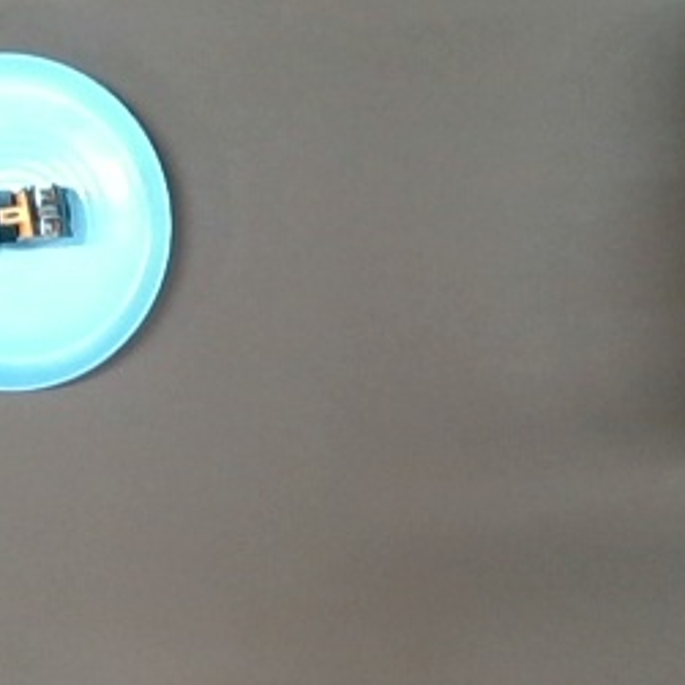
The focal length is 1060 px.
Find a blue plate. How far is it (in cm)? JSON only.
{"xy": [17, 315], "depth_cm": 61.2}
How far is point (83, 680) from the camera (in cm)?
64.9
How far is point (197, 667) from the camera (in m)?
0.644
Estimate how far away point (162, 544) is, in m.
0.633
